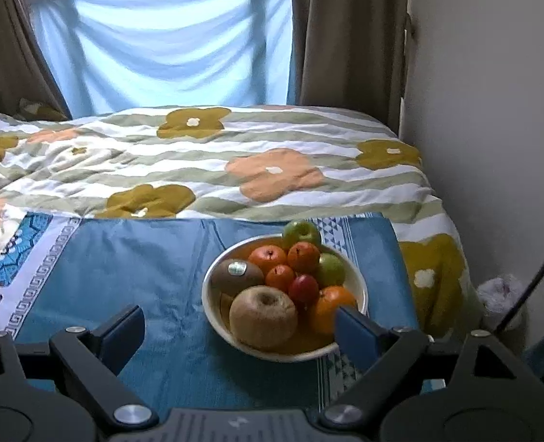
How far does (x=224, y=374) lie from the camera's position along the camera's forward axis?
0.363m

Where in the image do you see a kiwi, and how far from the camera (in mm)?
[235, 273], 410 mm

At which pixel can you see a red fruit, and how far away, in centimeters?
[304,288], 39.2 centimeters

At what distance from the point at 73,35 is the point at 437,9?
1648 millimetres

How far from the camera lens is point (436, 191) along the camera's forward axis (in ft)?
4.182

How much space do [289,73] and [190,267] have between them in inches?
53.86

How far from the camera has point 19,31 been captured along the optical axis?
4.091ft

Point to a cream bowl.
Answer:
[358, 277]

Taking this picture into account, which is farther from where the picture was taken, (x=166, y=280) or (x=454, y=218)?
(x=454, y=218)

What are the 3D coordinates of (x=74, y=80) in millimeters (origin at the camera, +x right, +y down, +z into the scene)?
(-1008, -745, 1562)

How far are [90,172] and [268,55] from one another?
1020mm

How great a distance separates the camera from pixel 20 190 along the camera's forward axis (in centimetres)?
99.1

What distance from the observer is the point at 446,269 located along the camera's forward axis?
73.4 centimetres

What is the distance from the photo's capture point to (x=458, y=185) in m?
1.118

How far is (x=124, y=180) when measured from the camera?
3.398ft

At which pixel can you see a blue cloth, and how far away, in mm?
[155,266], 494 mm

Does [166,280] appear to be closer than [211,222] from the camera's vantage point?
Yes

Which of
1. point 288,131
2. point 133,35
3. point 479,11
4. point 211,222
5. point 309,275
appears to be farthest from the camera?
point 133,35

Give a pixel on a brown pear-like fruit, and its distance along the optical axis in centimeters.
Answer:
[263, 310], 35.6 centimeters

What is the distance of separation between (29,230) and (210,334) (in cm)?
40.4

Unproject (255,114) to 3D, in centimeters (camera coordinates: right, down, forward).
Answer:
(-6.1, -41.3, 135.5)

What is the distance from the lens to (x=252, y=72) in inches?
64.96
